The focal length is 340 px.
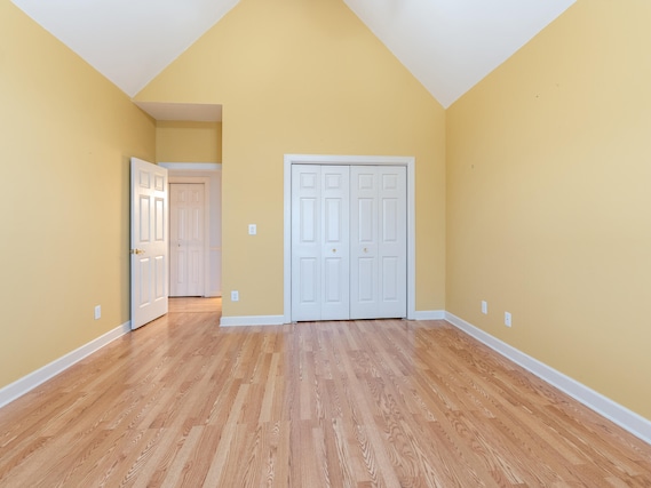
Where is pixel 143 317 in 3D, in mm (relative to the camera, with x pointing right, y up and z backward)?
(-2143, -866, -4143)

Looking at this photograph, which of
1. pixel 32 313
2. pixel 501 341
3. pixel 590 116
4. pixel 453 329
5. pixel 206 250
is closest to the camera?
pixel 590 116

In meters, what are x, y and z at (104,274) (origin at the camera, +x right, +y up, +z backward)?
(-2.20, -0.31, -3.51)

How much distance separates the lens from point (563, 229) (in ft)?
7.78

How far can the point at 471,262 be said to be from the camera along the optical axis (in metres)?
3.66

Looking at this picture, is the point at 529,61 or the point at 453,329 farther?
the point at 453,329

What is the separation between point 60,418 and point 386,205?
354 cm

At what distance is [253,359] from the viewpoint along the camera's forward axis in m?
3.04

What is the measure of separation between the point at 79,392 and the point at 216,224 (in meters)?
3.98

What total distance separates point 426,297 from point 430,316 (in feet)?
0.78

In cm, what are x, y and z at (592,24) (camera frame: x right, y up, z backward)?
(170, 140, -212)

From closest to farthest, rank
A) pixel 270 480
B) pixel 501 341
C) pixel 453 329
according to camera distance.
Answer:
pixel 270 480 → pixel 501 341 → pixel 453 329

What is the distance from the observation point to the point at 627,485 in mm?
1446

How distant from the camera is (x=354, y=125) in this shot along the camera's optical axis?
4.15m

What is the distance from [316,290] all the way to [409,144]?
2.14 metres

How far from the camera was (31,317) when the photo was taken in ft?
8.45

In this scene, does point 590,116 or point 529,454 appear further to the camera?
point 590,116

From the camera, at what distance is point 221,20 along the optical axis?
3969 mm

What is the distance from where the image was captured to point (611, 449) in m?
1.69

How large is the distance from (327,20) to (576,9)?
2709mm

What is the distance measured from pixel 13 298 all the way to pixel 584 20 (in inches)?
167

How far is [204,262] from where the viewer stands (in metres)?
6.20

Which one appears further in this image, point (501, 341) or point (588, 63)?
point (501, 341)
